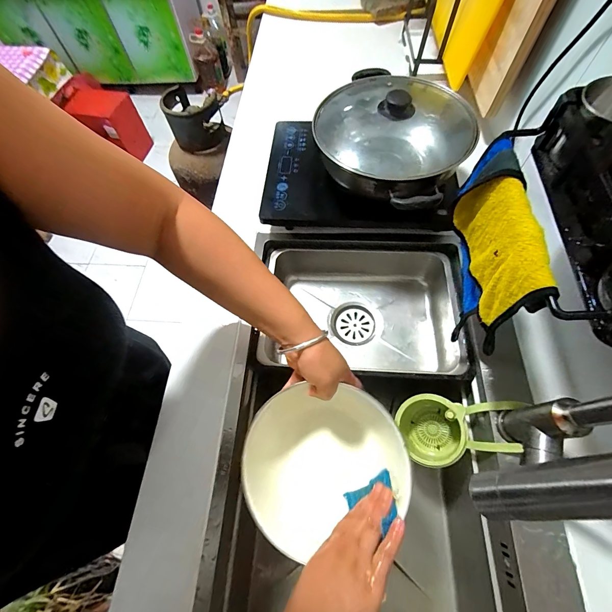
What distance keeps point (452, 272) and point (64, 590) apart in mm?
1218

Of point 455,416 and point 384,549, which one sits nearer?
point 384,549

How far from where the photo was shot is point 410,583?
1.716 ft

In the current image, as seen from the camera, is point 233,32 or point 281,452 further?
point 233,32

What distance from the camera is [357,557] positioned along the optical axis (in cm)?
32.1

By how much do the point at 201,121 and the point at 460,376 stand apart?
3.841ft

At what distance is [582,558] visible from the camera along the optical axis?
0.38 m

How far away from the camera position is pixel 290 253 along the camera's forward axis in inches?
25.32

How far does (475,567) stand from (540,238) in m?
0.61

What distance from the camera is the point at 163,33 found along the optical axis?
1984 millimetres

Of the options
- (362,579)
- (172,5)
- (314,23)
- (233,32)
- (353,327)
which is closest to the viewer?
(362,579)

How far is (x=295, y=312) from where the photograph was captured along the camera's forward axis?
36.4cm

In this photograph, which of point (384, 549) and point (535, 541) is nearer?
point (384, 549)

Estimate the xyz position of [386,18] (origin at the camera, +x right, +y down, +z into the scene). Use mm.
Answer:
(244, -867, 948)

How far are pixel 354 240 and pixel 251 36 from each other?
1126 millimetres

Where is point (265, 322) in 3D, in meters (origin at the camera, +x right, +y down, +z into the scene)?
(-0.048, 0.020, 0.374)

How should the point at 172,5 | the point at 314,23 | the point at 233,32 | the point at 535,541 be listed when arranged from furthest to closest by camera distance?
the point at 233,32, the point at 172,5, the point at 314,23, the point at 535,541

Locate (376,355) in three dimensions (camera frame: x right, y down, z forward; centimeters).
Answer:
(13.3, 9.3, 59.1)

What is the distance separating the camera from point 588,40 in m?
0.46

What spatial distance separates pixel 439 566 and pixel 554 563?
22.0 cm

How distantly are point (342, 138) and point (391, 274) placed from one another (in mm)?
272

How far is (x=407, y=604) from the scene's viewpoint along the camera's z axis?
19.95 inches

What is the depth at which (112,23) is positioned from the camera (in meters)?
1.98
